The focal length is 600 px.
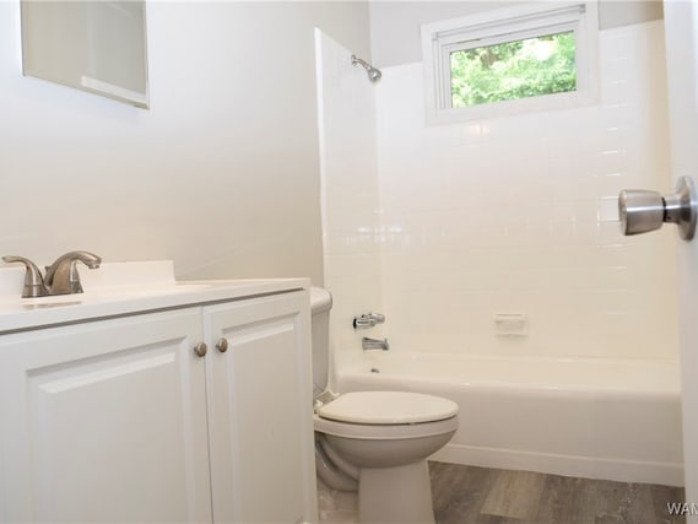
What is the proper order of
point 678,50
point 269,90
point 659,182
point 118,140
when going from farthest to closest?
1. point 659,182
2. point 269,90
3. point 118,140
4. point 678,50

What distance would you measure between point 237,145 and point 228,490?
1.35m

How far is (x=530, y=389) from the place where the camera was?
8.38 feet

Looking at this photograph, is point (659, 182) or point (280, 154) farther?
point (659, 182)

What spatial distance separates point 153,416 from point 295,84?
194cm

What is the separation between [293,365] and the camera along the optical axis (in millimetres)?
1466

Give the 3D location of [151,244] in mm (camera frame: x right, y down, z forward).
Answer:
(-583, -51, 1751)

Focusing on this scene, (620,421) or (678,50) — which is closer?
(678,50)

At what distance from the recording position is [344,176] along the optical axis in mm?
3090

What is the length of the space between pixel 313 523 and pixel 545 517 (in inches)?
39.4

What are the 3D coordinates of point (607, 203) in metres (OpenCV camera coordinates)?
(1.30, -0.30, 3.05)

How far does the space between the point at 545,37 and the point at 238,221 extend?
210cm

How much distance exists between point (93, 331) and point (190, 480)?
1.19 feet

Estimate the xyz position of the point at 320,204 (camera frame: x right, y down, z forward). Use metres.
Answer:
(-0.13, -0.27, 2.82)

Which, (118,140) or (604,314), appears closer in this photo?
(118,140)

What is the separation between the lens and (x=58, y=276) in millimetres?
1330

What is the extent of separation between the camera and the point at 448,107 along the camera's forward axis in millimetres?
3421

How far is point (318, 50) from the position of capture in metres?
2.83

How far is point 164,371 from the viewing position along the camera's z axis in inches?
40.9

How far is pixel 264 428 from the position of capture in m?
1.32

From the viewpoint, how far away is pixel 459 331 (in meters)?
3.36

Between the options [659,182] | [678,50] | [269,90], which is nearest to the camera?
[678,50]

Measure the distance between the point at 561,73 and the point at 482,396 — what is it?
1.77 meters
